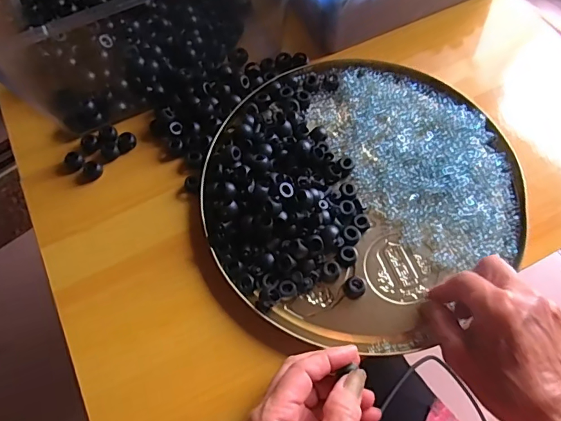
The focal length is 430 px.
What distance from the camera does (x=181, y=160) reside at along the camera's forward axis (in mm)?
423

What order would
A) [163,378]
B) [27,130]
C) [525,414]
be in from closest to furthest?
1. [525,414]
2. [163,378]
3. [27,130]

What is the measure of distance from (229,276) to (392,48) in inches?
15.01

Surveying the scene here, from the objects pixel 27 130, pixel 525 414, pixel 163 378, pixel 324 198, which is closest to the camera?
pixel 525 414

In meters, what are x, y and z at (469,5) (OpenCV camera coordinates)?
(0.233, -0.253, 0.527)

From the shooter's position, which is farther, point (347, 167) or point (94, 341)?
point (347, 167)

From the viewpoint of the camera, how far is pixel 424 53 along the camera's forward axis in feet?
1.90

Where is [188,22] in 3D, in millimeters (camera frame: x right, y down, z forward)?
(-101, -205, 467)

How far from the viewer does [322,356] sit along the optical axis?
1.002 ft

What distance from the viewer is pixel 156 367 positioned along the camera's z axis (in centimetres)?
36.1

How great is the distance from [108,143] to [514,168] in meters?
0.40

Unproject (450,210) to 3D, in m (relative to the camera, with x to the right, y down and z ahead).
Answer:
(0.156, 0.000, 0.394)

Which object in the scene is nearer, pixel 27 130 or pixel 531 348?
pixel 531 348

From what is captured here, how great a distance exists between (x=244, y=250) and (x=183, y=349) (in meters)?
0.10

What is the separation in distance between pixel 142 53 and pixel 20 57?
0.12m

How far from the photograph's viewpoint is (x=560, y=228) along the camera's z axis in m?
0.40

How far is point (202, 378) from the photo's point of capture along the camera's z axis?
35.7 centimetres

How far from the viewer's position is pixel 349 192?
398mm

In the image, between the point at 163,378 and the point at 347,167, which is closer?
the point at 163,378

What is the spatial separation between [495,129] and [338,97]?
0.518 feet

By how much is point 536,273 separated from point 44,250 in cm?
93.0

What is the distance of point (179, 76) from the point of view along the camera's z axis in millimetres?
444

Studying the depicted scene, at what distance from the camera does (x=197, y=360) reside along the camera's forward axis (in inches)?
14.25
